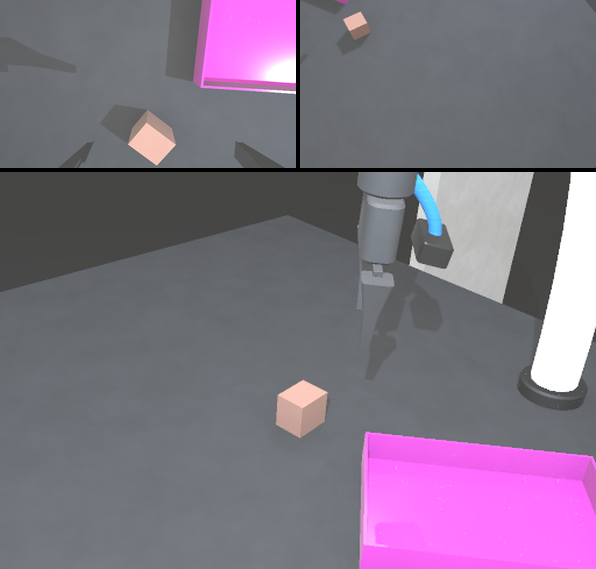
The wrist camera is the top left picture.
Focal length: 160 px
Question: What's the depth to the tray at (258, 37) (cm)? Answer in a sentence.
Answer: Along the camera's viewing axis, the tray at (258, 37) is 21.6 centimeters out.

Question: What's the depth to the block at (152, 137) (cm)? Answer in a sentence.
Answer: Along the camera's viewing axis, the block at (152, 137) is 20.5 centimeters out.

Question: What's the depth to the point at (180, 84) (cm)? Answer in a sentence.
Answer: Along the camera's viewing axis, the point at (180, 84) is 23.5 centimeters out.

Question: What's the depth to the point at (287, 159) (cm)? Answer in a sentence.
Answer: Along the camera's viewing axis, the point at (287, 159) is 25.6 centimeters out.

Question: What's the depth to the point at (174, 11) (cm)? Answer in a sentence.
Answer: Along the camera's viewing axis, the point at (174, 11) is 21.4 centimeters out.

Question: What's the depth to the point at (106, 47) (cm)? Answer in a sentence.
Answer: Along the camera's viewing axis, the point at (106, 47) is 22.6 centimeters out.

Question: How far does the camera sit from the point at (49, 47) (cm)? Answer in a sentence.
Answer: The point at (49, 47) has a depth from the camera of 22.8 centimeters.

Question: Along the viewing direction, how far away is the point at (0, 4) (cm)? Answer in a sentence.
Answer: The point at (0, 4) lies at roughly 21.7 centimeters from the camera.

